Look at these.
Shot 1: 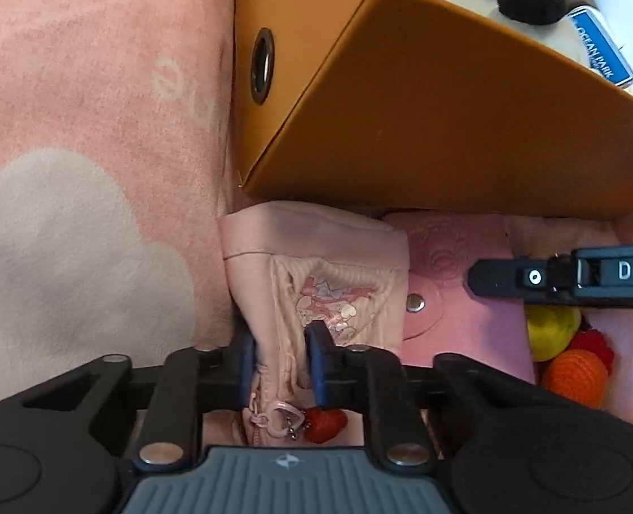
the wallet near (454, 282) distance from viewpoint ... 193 mm.
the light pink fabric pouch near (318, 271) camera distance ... 143 mm.
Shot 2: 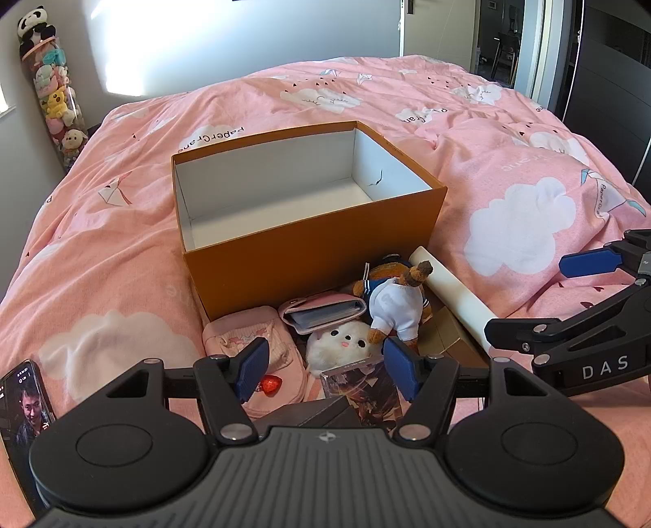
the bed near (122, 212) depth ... 371 mm.
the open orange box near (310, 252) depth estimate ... 302 mm.
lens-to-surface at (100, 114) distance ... 1474 mm.
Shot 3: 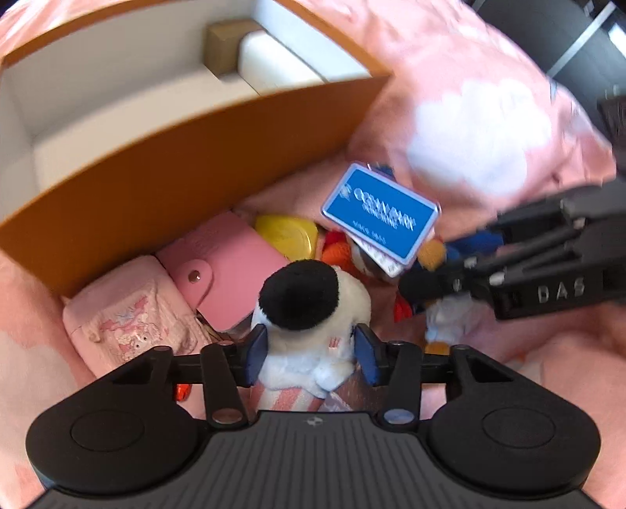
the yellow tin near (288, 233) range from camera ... 234 mm.
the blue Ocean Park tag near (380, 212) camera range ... 160 mm.
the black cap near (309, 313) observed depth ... 134 mm.
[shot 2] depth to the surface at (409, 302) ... 254 mm.
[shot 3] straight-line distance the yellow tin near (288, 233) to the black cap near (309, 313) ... 112 mm.
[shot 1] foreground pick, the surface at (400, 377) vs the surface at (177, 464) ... The surface at (177, 464).
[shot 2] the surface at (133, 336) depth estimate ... 226 mm.
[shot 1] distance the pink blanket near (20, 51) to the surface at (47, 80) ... 14 mm.
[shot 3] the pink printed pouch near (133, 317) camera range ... 164 mm.
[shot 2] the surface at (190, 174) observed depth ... 391 mm.
